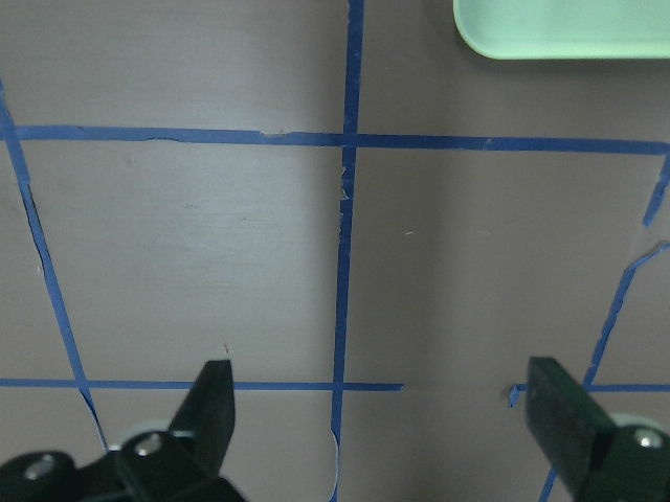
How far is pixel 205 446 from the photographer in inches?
4.55

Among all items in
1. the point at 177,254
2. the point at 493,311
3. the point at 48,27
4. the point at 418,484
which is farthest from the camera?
the point at 418,484

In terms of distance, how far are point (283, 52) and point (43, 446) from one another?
455mm

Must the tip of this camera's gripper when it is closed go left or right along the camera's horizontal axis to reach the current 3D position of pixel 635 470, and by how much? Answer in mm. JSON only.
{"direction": "right", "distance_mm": 41}

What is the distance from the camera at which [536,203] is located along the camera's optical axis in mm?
378

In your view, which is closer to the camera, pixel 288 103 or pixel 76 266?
pixel 288 103

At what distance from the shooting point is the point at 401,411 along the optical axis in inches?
18.94

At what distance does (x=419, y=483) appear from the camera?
534 mm

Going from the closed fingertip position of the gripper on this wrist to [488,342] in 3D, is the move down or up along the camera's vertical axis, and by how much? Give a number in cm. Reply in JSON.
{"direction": "down", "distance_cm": 4.6}

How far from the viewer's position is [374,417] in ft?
1.59

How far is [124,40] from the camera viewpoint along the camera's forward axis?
0.32 m

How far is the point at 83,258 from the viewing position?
39.1 cm

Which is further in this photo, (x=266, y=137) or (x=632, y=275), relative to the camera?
(x=632, y=275)

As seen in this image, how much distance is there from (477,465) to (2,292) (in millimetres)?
484

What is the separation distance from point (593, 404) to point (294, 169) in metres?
0.28

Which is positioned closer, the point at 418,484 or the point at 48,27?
the point at 48,27

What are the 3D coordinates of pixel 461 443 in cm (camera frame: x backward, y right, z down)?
(-50.6, 12.2, 20.1)

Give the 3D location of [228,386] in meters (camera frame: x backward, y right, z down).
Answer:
(-0.138, -0.032, 0.039)

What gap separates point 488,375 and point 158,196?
33.2cm

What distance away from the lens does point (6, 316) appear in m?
0.42

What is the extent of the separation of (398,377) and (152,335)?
0.23 metres

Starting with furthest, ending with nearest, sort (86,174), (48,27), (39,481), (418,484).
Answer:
1. (418,484)
2. (86,174)
3. (48,27)
4. (39,481)

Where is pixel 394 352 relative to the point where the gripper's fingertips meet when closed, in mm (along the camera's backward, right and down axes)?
(-287, 35, 56)

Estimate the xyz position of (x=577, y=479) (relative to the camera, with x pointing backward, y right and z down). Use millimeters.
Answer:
(-109, 52, 51)

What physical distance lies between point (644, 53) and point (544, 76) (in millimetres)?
62

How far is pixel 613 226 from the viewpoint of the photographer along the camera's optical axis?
1.277ft

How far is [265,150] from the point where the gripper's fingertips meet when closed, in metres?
0.23
